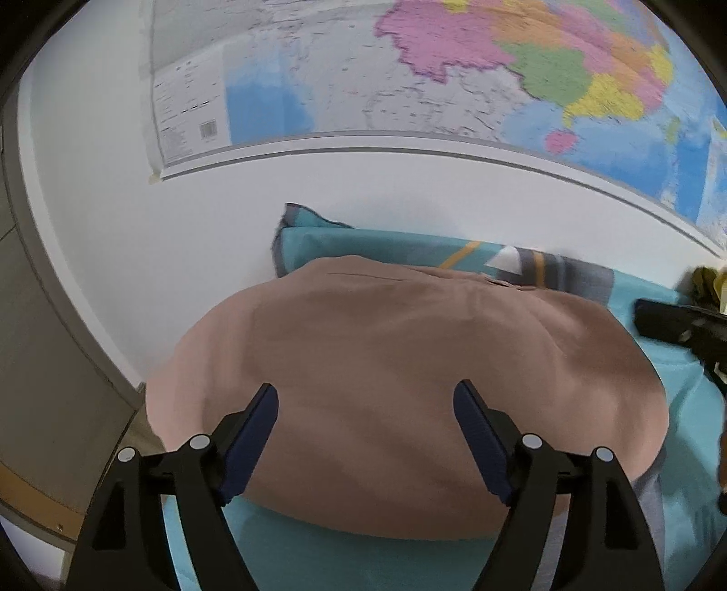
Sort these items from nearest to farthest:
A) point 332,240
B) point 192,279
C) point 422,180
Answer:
1. point 422,180
2. point 332,240
3. point 192,279

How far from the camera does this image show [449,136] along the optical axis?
0.217 m

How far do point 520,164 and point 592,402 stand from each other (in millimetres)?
222

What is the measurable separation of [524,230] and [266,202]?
0.987 feet

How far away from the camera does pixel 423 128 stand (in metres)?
0.218

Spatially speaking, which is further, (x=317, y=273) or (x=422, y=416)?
(x=317, y=273)

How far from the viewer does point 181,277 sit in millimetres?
435

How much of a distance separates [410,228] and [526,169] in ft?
0.474

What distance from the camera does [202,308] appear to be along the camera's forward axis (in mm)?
476

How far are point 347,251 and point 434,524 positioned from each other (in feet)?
0.889

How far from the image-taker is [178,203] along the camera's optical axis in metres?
0.326

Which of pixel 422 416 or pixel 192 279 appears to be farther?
pixel 192 279

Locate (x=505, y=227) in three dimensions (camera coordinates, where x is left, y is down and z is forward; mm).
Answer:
(-153, -93, 263)

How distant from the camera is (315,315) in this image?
0.727 feet

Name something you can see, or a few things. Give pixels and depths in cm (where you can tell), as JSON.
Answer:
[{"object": "large colourful map", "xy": [455, 77]}, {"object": "tan shirt", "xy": [400, 382], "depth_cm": 16.7}]

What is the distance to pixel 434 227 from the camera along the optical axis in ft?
0.940

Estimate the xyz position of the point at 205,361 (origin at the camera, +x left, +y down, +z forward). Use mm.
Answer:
(116, 35, 180)

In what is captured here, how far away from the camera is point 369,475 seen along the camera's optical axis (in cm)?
12.4
